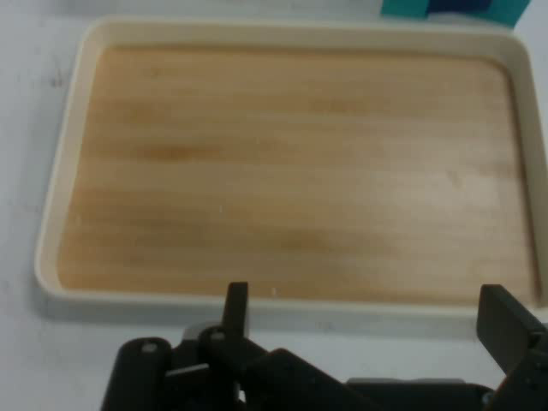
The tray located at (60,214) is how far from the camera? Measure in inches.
About 12.6in from the camera.
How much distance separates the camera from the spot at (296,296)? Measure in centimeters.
Around 30.6cm.
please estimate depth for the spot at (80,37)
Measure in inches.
Approximately 14.8in.
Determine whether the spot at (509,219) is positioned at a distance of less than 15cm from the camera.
nope
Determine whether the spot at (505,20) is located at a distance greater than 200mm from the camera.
yep
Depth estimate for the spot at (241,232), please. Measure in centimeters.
Roughly 32.0cm from the viewpoint.
